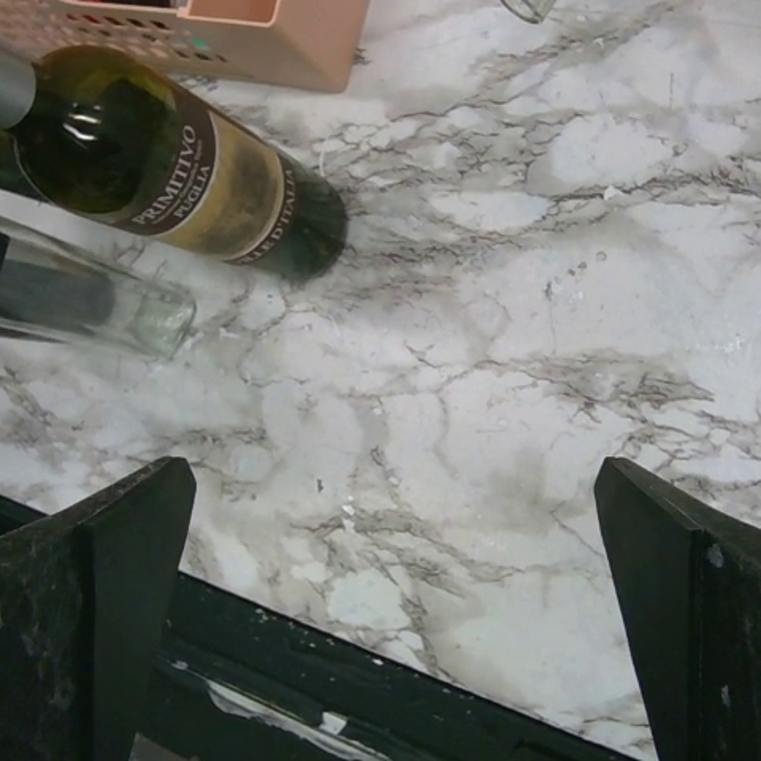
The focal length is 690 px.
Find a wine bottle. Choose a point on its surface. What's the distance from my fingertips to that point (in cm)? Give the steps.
Where the fingertips would meet: pixel (396, 472), depth ≈ 14.9 cm
Wine bottle: pixel (133, 154), depth ≈ 28.7 cm
Ahead = object depth − fingertip depth = 28.7 − 14.9 = 13.8 cm
Right of the fingertips ≈ -11.5 cm
Down from the fingertips ≈ -11.5 cm
Distance = √(ahead² + right² + down²) = √(13.8² + (-11.5)² + (-11.5)²) = 21.3 cm
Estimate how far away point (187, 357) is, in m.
0.503
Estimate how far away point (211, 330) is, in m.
0.496
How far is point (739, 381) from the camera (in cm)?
37.0
